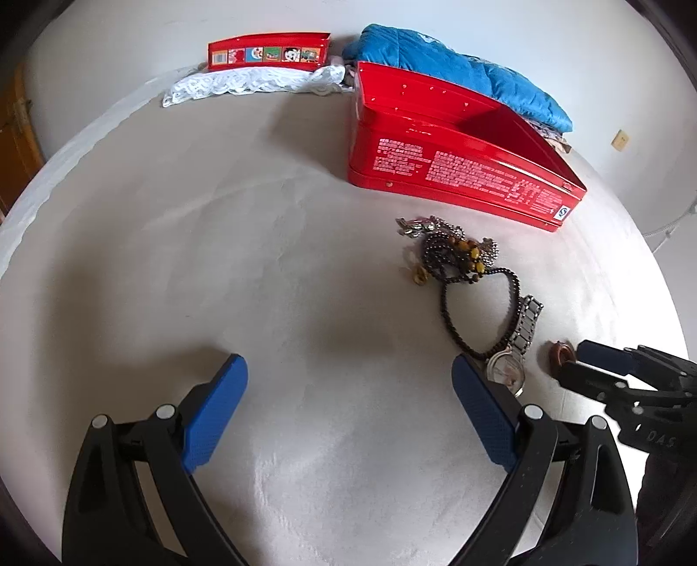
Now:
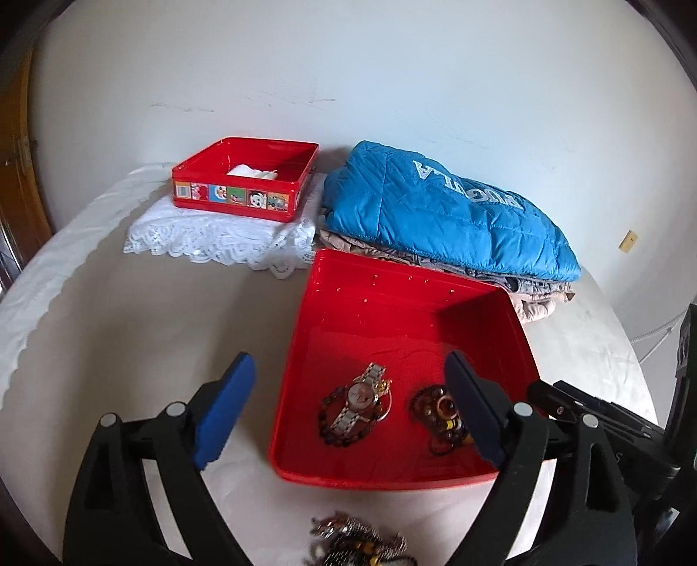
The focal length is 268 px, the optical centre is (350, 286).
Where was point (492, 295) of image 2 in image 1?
[502, 111]
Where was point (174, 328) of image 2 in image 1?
[231, 121]
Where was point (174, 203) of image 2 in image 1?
[210, 71]
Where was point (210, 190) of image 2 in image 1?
[247, 52]
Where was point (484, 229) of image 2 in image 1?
[483, 74]
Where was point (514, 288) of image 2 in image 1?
hidden
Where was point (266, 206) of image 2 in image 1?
[299, 59]
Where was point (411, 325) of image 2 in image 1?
[438, 125]
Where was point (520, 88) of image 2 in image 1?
out of view
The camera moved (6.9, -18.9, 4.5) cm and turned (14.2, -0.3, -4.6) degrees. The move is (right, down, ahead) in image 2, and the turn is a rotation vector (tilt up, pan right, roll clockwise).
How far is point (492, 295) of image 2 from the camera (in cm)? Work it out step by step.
Match in image 1: (502, 111)
Lens distortion: too large to triangulate
Estimated depth: about 31.9 cm
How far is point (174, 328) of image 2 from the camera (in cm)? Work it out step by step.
Match in image 1: (231, 121)
Lens distortion: too large to triangulate
Estimated depth: about 25.3 cm
